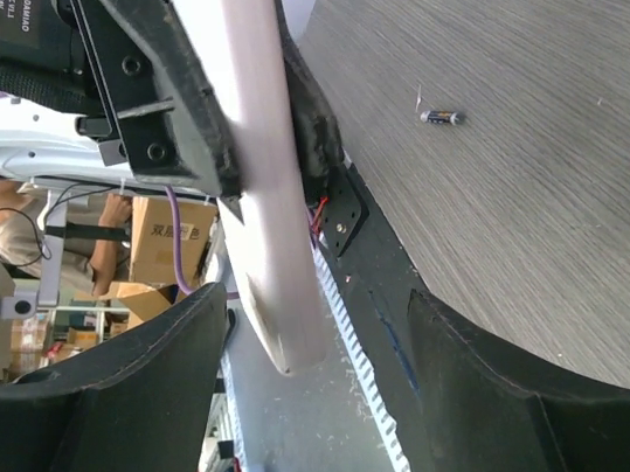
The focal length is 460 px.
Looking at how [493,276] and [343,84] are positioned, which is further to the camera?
[343,84]

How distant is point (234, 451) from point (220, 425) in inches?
3.70

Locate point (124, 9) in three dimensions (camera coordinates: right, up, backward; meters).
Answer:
(-0.052, 0.062, -0.126)

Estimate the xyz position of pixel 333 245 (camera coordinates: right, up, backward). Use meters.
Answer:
(0.020, -0.011, -0.487)

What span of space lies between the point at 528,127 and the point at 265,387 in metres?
0.493

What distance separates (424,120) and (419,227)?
87 mm

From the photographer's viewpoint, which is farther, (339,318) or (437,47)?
(339,318)

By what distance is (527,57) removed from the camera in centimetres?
29.3

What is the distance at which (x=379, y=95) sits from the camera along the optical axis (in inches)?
17.83

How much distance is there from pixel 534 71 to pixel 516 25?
1.65 inches

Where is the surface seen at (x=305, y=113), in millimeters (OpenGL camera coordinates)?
(-2, 29, -111)

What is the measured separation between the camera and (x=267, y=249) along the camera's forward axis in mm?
118

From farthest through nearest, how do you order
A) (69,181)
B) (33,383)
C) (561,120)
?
(69,181) > (561,120) > (33,383)

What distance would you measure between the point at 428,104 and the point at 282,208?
1.000ft

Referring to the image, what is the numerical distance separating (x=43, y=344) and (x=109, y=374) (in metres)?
3.466

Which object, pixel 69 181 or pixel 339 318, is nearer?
pixel 339 318

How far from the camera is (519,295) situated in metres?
0.281

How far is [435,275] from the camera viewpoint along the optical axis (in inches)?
13.92

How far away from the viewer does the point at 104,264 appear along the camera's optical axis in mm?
1442

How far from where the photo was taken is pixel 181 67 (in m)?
0.115

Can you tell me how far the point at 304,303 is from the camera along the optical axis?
12.6 cm

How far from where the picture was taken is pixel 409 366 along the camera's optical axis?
0.366m

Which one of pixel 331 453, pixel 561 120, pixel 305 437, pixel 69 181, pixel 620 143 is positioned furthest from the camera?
pixel 69 181
